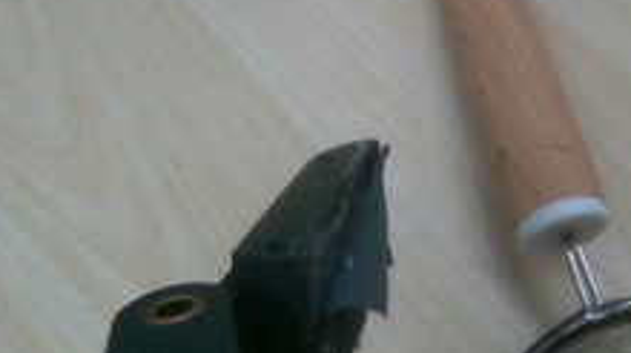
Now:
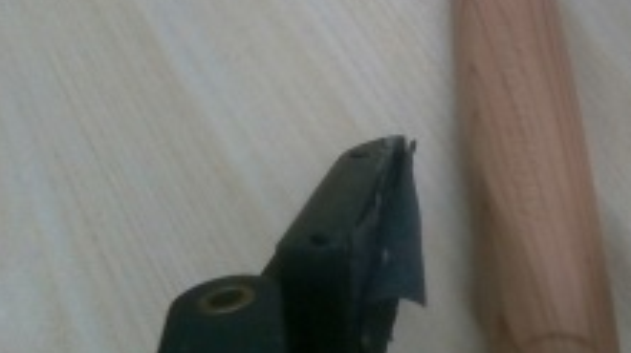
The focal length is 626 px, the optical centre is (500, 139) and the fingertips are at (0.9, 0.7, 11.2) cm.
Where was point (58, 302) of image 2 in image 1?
[152, 214]
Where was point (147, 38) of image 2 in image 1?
[209, 34]
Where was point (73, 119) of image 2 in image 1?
[155, 90]
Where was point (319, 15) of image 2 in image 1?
[338, 9]
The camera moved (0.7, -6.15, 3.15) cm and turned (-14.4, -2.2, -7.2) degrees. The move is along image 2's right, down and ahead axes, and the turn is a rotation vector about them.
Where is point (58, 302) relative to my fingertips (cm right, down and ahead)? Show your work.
Same point in image 1: (152, 214)
Lens distortion: small
Corrected for the turn = (152, 214) rotated by (14.4, 2.2, 7.2) degrees = (183, 14)
Disparity in y = 14 - 302 = -288 px
Pixels from centre = 14 - 139 = -125 px
Depth = (focal length * move down - pixels from centre * move ahead) / disparity = (626 * (-6.15) - (-125) * 3.15) / (-288) = (-3849.9 - (-393.75)) / (-288) = -3456.15 / (-288) = 12.0 cm
Right of the camera = (x - centre x) * depth / focal length = (58 - 500) * 12.0 / 626 = -8.5 cm
Down from the camera = (y - centre y) * depth / focal length = (302 - 139) * 12.0 / 626 = 3.1 cm
Offset = (right, down, depth) - fingertips = (-8.5, 3.1, 12.0) - (0.9, 0.7, 11.2) = (-9.4, 2.4, 0.8) cm
Between the fingers? no
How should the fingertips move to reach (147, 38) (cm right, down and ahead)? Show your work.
Same point in image 1: (209, 34)
Lens distortion: small
Corrected for the turn = (209, 34) rotated by (14.4, 2.2, 7.2) degrees = (241, -173)
Disparity in y = -173 - 38 = -211 px
Pixels from centre = -173 - 139 = -312 px
Depth = (focal length * move down - pixels from centre * move ahead) / disparity = (626 * (-6.15) - (-312) * 3.15) / (-211) = (-3849.9 - (-982.8)) / (-211) = -2867.1 / (-211) = 13.6 cm
Right of the camera = (x - centre x) * depth / focal length = (147 - 500) * 13.6 / 626 = -7.7 cm
Down from the camera = (y - centre y) * depth / focal length = (38 - 139) * 13.6 / 626 = -2.2 cm
Offset = (right, down, depth) - fingertips = (-7.7, -2.2, 13.6) - (0.9, 0.7, 11.2) = (-8.6, -2.9, 2.4) cm
Between the fingers? no
